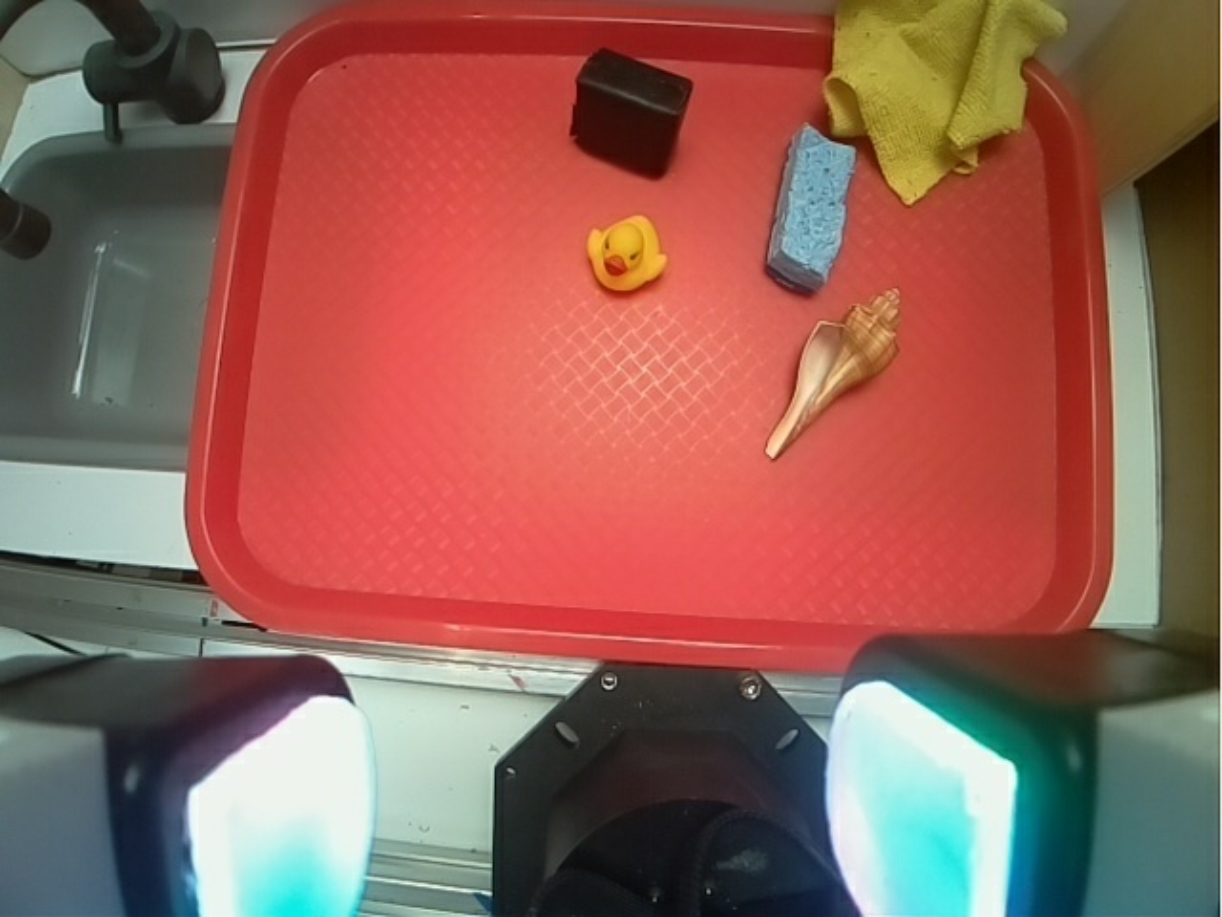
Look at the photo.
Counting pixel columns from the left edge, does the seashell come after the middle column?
yes
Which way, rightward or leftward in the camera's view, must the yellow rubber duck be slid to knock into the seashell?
rightward
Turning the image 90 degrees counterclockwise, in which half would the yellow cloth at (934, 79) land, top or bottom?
top
